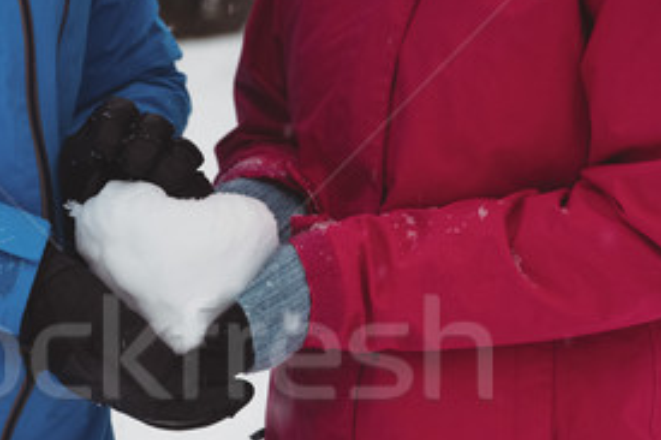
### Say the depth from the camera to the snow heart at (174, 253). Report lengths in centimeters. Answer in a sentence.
The snow heart at (174, 253) appears at a camera distance of 129.5cm.

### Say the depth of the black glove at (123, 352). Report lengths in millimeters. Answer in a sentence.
The black glove at (123, 352) appears at a camera distance of 1248mm.

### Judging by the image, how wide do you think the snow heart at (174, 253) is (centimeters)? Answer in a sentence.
The snow heart at (174, 253) measures 15.0cm across.

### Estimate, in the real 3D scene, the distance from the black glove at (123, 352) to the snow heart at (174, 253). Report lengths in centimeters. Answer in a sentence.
The real-world distance between the black glove at (123, 352) and the snow heart at (174, 253) is approximately 10.0cm.

